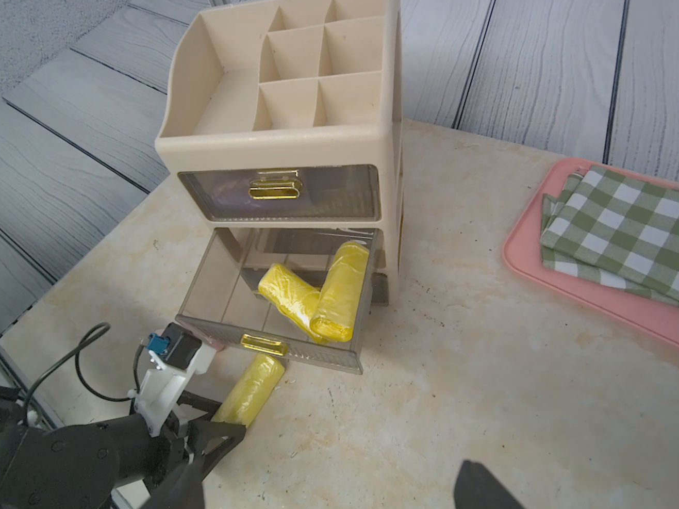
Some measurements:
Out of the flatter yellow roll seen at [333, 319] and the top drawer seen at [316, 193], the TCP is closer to the flatter yellow roll.
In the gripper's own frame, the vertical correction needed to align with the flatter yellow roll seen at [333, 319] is 9 cm down.
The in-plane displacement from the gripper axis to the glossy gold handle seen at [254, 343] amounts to 8 cm to the left and 12 cm down.
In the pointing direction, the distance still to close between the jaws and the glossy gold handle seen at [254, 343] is 21 cm.
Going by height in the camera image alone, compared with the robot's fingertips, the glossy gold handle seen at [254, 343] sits higher.
